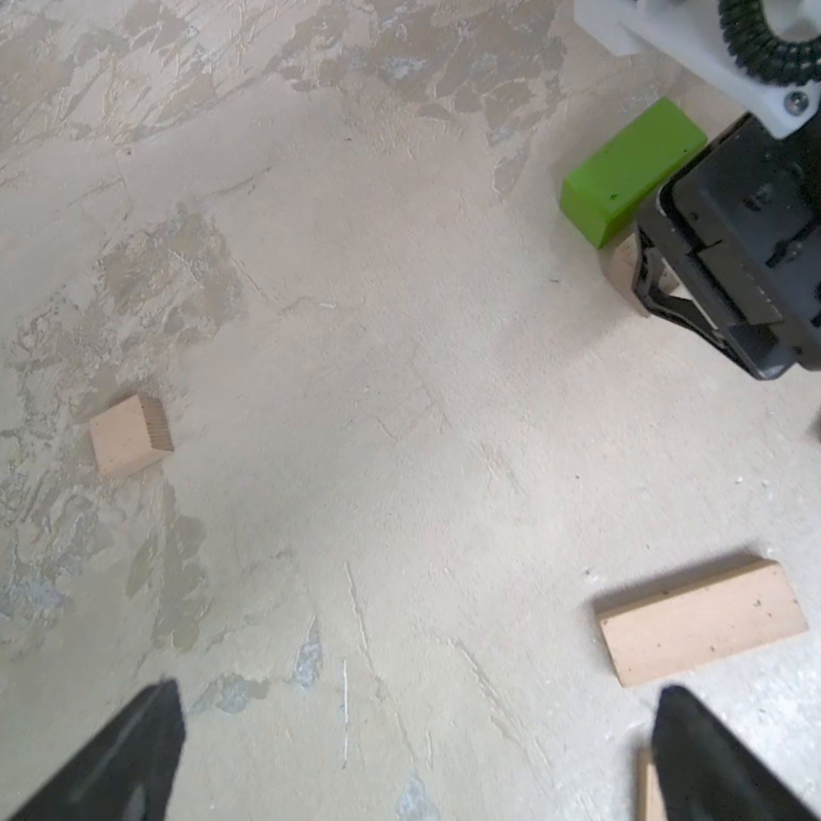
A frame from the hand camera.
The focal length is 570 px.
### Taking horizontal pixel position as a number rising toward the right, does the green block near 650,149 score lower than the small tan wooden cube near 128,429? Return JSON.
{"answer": "no"}

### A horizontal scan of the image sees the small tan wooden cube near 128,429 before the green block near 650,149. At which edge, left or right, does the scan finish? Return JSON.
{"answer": "right"}

